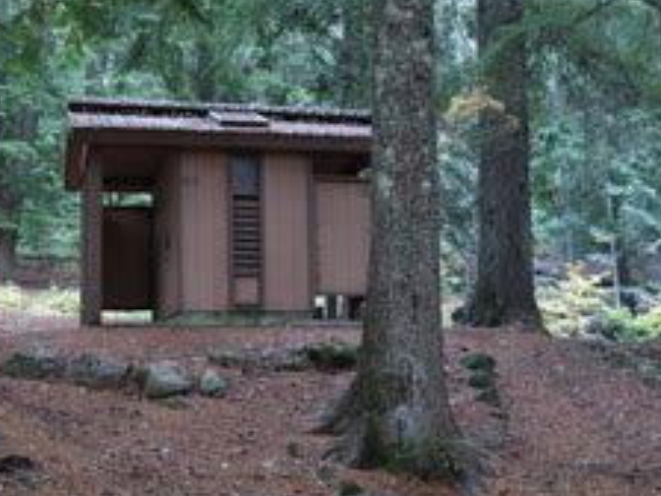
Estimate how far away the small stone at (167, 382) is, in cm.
748.4
